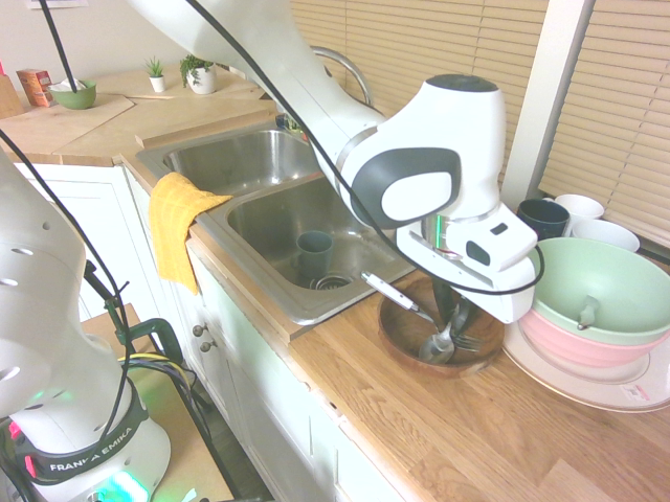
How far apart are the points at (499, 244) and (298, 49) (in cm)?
27.6
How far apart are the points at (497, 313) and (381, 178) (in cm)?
21.9
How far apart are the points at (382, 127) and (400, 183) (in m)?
0.06
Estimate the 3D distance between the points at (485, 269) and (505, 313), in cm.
5.7
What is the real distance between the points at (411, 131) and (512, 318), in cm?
23.2
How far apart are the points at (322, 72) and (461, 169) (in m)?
0.17
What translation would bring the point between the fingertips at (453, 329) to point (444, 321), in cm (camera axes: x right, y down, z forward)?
-1.5, -1.3, -0.4
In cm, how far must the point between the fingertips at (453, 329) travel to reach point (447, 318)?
2.0
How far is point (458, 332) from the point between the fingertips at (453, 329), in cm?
2.7
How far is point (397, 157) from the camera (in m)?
0.36
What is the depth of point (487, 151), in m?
0.39
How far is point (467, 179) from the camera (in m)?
0.40
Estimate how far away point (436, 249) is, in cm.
49.1
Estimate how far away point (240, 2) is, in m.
0.26
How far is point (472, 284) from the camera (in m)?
0.48
